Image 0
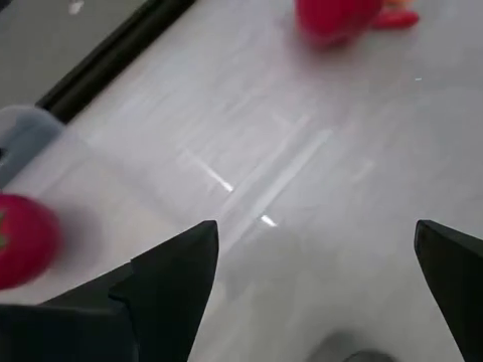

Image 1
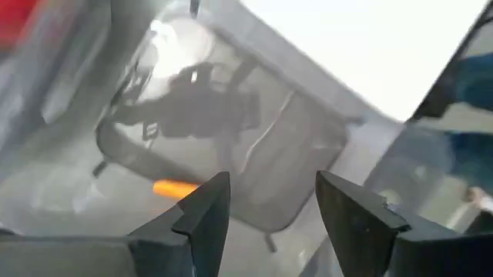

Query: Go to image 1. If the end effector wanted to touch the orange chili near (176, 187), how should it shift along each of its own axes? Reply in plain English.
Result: That's 6 centimeters left, 4 centimeters down and 6 centimeters forward.
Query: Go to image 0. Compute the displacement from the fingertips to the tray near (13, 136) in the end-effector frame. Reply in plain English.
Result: That's 20 centimeters left, 1 centimeter up and 12 centimeters forward.
